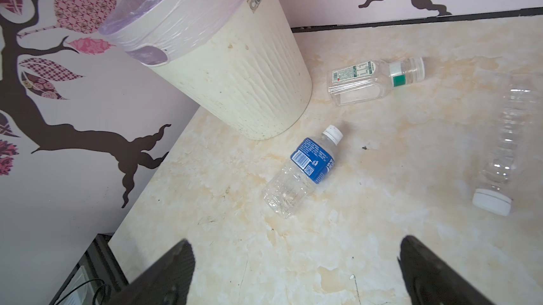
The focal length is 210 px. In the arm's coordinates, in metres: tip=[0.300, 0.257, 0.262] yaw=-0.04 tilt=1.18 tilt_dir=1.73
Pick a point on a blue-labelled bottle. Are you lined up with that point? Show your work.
Blue-labelled bottle: pixel (305, 170)
Going straight down, the gripper lands at: (378, 284)
Gap right in the picture ≈ -0.069 m
Gap up in the picture ≈ 0.136 m
Picture right, in the arm's axes = (cos(yaw), sin(yaw)) = (cos(-0.04), sin(-0.04)) = (0.999, -0.040)
Picture up, in the arm's axes = (-sin(yaw), cos(yaw)) = (0.040, 0.999)
Move = gap right × picture right + gap up × picture up = -0.069 × (0.999, -0.040) + 0.136 × (0.040, 0.999) = (-0.063, 0.139) m
Target = tip + move = (0.300, 0.257) + (-0.063, 0.139) = (0.237, 0.396) m
Distance to move = √((-0.063)² + 0.139²) = 0.153 m
Lined up (within 0.02 m)? 0.153 ≥ 0.02, so no
